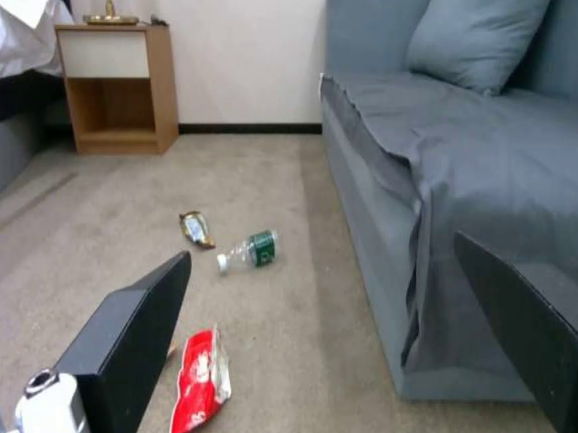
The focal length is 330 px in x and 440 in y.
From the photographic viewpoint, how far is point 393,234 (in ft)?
1.63

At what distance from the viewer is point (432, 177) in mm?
410

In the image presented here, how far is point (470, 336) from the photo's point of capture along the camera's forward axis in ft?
1.43

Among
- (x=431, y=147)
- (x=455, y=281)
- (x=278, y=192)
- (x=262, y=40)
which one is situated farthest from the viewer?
(x=262, y=40)

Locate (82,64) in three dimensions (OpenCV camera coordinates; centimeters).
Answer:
(-91.7, -50.7, 147.6)

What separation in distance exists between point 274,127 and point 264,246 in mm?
1146

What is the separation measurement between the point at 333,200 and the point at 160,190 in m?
0.66

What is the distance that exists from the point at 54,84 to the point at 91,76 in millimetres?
191

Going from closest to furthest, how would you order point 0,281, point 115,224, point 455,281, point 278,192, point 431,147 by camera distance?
point 455,281 < point 431,147 < point 0,281 < point 115,224 < point 278,192

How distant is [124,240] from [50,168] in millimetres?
766

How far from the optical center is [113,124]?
183.0 centimetres

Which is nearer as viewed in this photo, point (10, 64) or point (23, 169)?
point (10, 64)

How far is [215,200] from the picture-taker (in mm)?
1213

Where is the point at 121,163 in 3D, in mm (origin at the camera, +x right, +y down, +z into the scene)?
(-764, -180, 1517)

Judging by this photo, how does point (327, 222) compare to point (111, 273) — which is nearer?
point (111, 273)

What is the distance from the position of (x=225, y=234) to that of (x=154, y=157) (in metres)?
0.77

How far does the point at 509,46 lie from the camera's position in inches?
39.38

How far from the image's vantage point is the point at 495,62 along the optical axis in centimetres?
101.4

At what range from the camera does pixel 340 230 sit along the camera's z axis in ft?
3.38

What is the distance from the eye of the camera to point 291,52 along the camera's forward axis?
1.79m

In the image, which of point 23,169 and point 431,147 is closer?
point 431,147

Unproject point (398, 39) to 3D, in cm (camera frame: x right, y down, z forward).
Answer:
(53.5, -64.8, 158.8)

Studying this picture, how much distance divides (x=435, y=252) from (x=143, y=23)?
163.0cm
